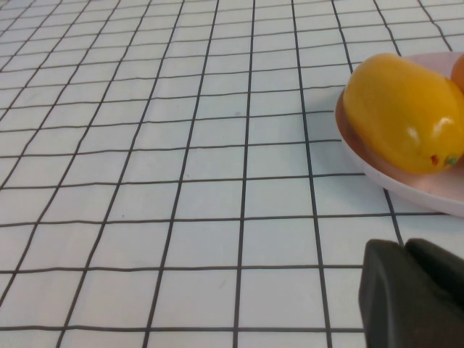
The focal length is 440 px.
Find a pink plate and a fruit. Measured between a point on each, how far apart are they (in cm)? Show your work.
Pink plate: at (436, 188), depth ≈ 28.9 cm
Fruit: at (404, 109), depth ≈ 27.2 cm
Difference across the image ≈ 5.7 cm
Depth difference = 28.9 − 27.2 = 1.7 cm
Distance = √(difference across the image² + depth difference²) = √(5.7² + 1.7²) = 5.9 cm
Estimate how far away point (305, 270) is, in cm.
25.8
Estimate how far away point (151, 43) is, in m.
0.529
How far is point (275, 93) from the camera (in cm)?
40.7
